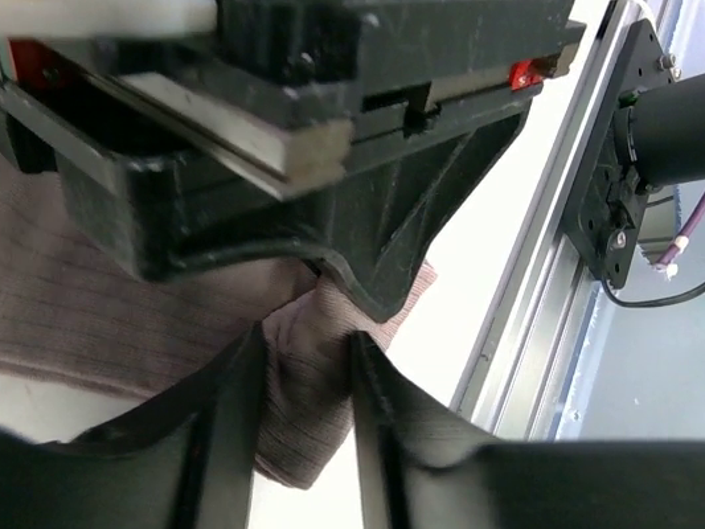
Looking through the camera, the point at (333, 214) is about 9.7 cm away.
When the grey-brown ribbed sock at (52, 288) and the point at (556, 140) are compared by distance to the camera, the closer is the grey-brown ribbed sock at (52, 288).
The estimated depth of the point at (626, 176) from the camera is 33.4 cm.
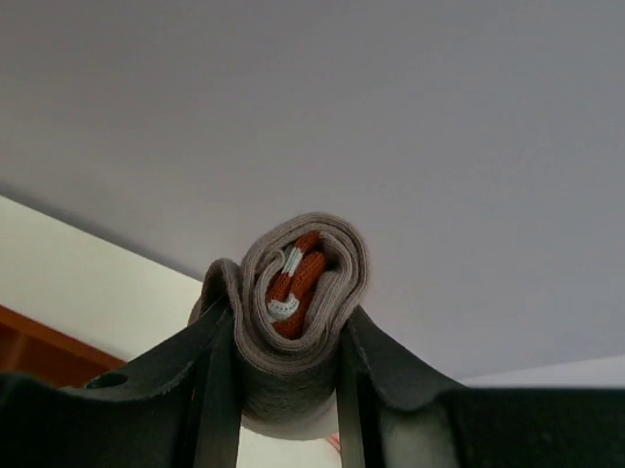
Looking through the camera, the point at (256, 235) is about 31.6 cm away.
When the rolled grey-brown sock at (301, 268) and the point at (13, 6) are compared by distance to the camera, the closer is the rolled grey-brown sock at (301, 268).
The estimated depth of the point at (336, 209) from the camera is 29.1 cm.
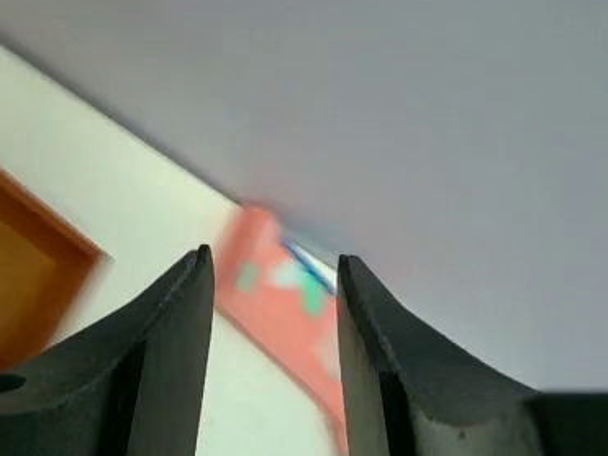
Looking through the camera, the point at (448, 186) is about 40.1 cm away.
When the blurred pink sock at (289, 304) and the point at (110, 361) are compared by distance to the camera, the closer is the point at (110, 361).
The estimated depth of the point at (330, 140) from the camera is 38.7 cm.
